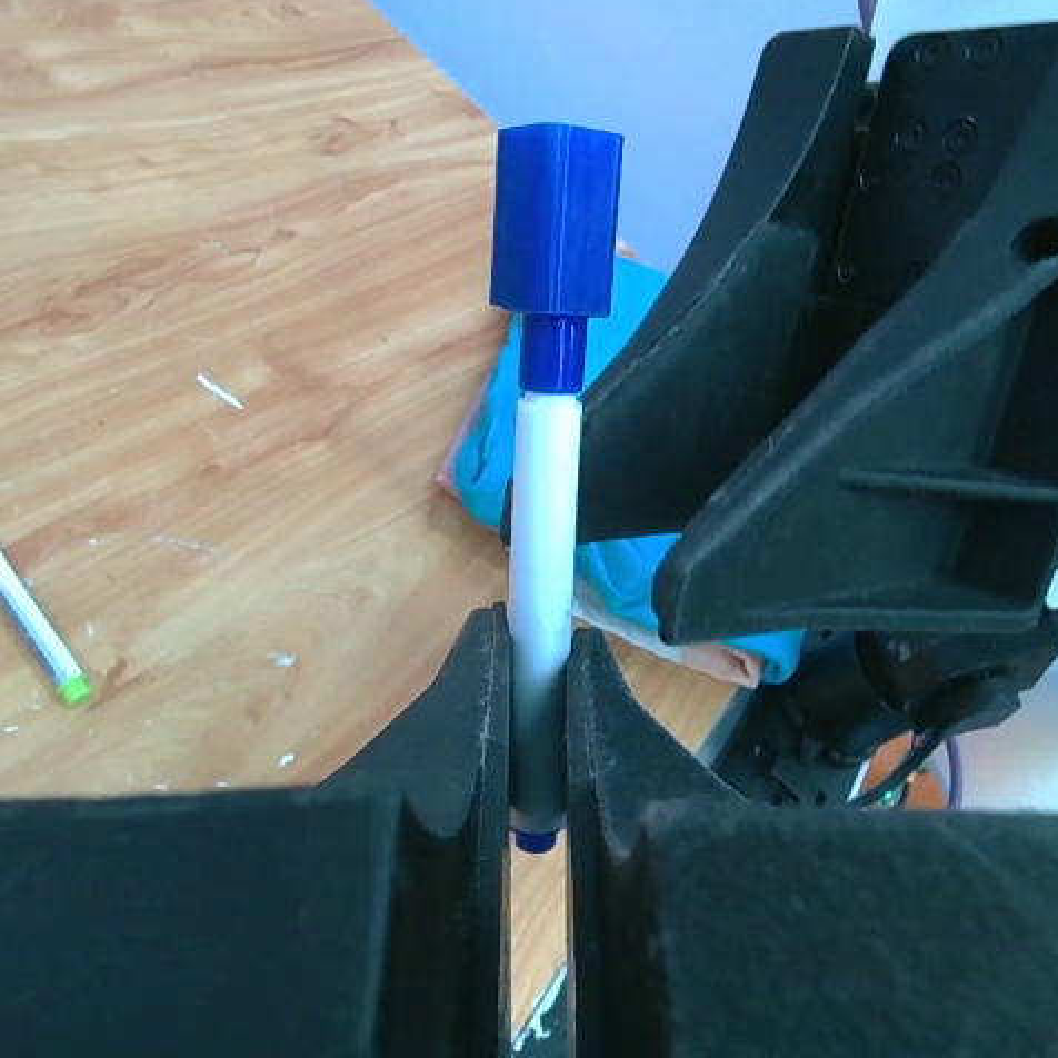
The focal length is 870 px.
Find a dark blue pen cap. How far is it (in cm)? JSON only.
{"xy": [554, 223], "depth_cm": 10.7}
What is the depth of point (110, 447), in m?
0.38
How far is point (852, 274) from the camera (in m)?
0.18
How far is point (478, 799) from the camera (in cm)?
7.8
